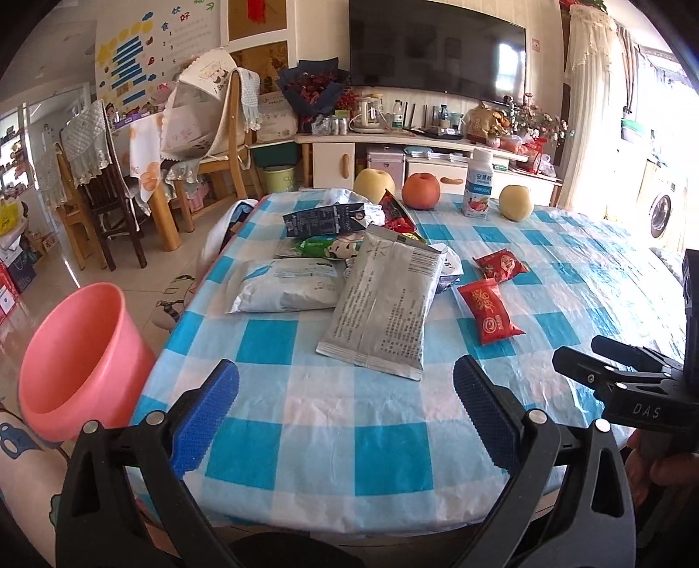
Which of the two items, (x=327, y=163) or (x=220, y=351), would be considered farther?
(x=327, y=163)

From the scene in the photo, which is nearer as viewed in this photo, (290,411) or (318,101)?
(290,411)

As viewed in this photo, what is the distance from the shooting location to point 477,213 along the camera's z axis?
0.465 metres

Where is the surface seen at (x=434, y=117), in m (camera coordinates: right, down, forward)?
(0.598, -1.124, 1.470)

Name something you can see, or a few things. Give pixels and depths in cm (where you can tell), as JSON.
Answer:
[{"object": "pink bucket", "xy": [74, 363]}, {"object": "TV cabinet", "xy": [333, 164], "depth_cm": 143.6}, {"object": "silver pouch", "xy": [284, 284], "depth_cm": 28.0}, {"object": "red packet", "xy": [489, 313], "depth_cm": 24.4}, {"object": "blue-checked tablecloth", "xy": [306, 420], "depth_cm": 18.9}, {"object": "long grey bag", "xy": [385, 302], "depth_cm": 24.2}]

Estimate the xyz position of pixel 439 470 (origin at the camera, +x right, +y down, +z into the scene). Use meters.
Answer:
(0.068, 0.134, 0.151)

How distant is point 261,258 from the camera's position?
1.207ft

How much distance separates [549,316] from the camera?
0.264 metres

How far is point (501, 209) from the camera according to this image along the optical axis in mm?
476

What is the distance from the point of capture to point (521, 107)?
1.242 m

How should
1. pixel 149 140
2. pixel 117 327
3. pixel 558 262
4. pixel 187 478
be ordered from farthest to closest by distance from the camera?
pixel 149 140
pixel 558 262
pixel 117 327
pixel 187 478

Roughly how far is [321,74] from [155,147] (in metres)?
1.027

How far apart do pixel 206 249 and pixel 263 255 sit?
0.109 metres

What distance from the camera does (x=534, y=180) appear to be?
135.5cm

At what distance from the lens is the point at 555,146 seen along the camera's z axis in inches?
50.96

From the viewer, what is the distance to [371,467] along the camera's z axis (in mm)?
158

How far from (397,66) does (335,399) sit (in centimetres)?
180.2

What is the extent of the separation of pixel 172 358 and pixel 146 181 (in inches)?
49.83
